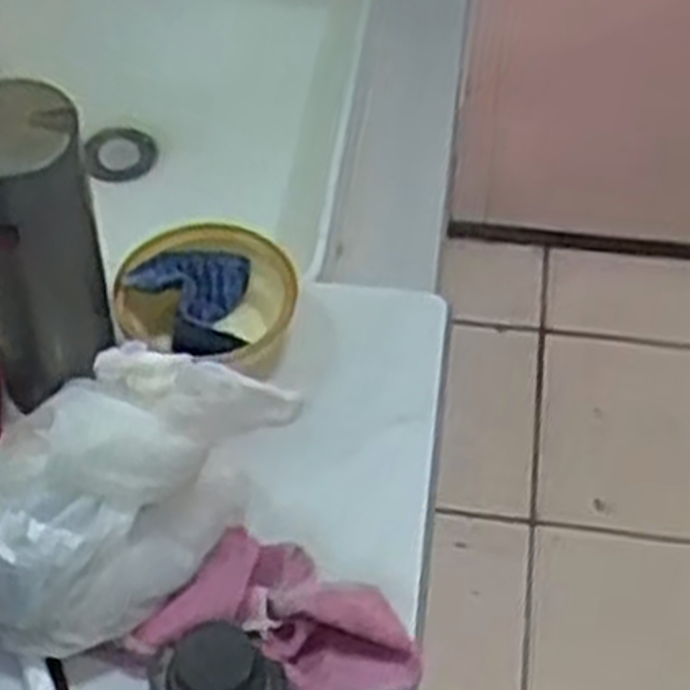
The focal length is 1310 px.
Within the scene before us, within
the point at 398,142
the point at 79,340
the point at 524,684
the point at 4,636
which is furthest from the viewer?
the point at 524,684

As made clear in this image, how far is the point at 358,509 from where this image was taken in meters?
0.709

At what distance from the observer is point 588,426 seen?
1756 millimetres

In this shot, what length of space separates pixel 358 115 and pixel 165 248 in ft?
1.936

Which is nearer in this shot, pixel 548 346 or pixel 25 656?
pixel 25 656

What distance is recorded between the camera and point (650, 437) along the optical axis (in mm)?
1765

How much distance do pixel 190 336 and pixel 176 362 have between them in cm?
12.6

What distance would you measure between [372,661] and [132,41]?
773mm

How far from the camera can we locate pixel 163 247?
29.61 inches

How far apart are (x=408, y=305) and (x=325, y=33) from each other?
457mm

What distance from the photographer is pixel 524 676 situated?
1.589 meters

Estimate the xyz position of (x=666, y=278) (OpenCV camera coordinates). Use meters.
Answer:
(0.446, -0.091, 1.904)

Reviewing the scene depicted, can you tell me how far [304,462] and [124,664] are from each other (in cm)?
14.8

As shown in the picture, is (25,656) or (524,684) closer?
(25,656)

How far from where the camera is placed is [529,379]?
1.821 m

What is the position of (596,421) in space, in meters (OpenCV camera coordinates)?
(0.327, 0.102, 1.757)

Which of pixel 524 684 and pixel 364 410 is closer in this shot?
pixel 364 410

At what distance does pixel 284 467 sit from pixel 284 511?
0.026 metres

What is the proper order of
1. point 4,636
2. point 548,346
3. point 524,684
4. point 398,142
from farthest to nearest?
1. point 548,346
2. point 524,684
3. point 398,142
4. point 4,636

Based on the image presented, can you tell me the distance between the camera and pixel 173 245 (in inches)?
29.79

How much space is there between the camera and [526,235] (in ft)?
6.407

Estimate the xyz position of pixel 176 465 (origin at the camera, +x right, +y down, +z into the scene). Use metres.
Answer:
(-0.074, 0.053, 0.577)

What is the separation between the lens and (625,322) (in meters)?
1.852
